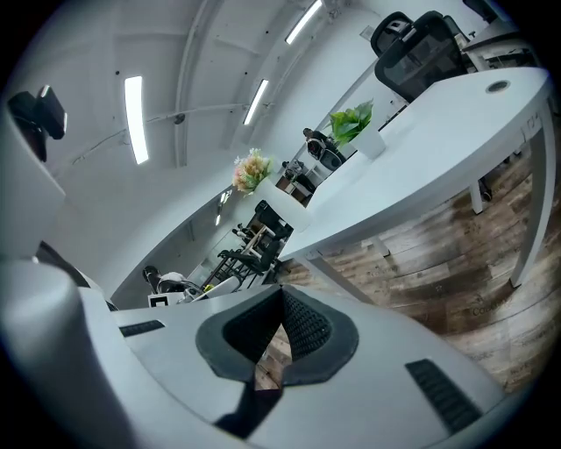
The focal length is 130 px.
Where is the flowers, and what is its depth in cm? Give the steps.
Pixel: (253, 169)
Opposite edges: (235, 186), (263, 156)
Size in pixels = sqrt((263 - 235)^2 + (186 - 156)^2) = 41 px
Actual size ≈ 15.1 cm
Distance from the camera = focal length * actual size / size in pixels = 130 * 15.1 / 41 = 47.9 cm
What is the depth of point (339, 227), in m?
0.308
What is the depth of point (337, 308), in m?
0.067
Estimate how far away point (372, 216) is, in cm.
23.2
